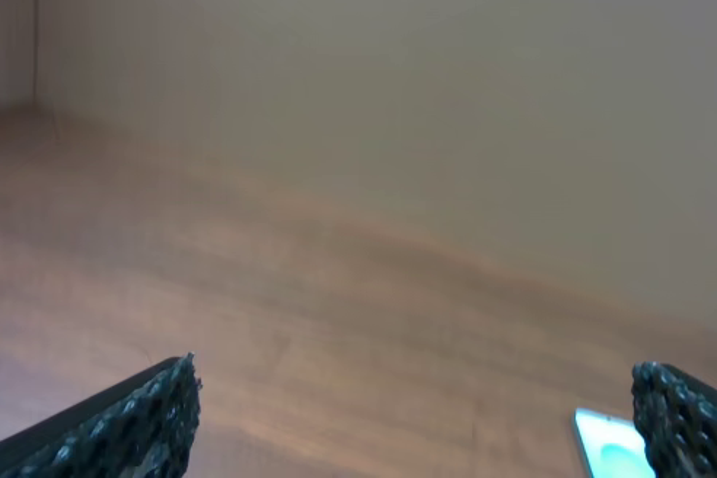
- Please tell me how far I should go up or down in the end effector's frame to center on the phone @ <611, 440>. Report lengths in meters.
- 0.276m down.
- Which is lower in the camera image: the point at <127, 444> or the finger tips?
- The point at <127, 444>.
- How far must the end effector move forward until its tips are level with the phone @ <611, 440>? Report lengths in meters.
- 0.206m.
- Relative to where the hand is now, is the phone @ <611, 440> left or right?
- Right.
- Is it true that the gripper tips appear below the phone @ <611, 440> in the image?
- No.
